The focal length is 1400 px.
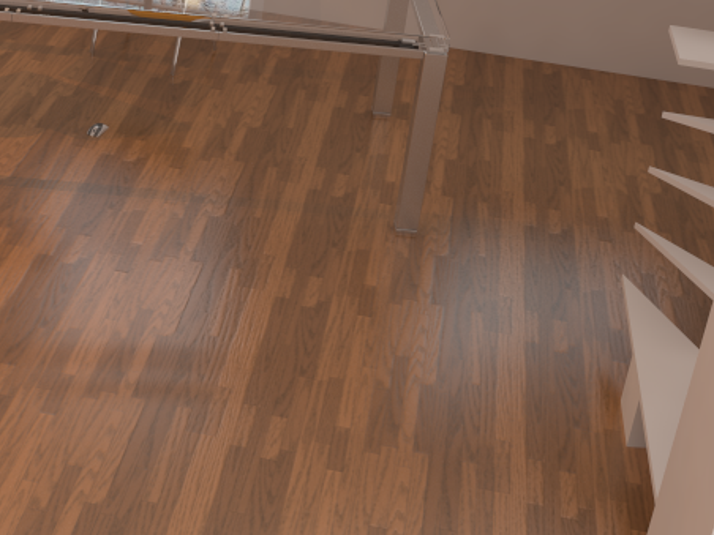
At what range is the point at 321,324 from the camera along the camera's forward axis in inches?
175

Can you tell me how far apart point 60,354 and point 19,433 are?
39 cm

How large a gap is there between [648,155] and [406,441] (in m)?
2.40

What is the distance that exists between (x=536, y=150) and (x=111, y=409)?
8.30 feet

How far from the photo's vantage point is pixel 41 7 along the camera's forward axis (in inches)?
178

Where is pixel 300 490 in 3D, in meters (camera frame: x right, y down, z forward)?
(-0.15, 0.58, 3.73)

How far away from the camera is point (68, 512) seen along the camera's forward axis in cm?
352

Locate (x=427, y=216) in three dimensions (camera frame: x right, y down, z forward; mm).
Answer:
(254, -186, 5170)

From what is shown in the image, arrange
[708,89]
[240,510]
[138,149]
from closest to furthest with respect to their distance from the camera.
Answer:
[240,510]
[138,149]
[708,89]

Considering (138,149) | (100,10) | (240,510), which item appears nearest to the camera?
(240,510)

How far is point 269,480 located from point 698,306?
1.83m

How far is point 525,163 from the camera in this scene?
5.69 meters

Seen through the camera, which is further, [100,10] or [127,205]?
[127,205]

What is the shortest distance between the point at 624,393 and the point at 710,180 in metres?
1.79

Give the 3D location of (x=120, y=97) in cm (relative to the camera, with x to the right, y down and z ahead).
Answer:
(-98, -71, 573)

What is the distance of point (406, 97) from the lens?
613 centimetres

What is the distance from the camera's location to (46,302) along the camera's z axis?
14.2 ft

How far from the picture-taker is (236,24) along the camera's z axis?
181 inches

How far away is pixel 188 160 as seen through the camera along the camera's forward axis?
17.4 feet

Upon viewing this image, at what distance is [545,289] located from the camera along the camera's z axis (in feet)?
15.8

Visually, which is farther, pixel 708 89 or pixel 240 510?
pixel 708 89

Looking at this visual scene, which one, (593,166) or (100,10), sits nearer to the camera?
(100,10)

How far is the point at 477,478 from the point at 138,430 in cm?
93
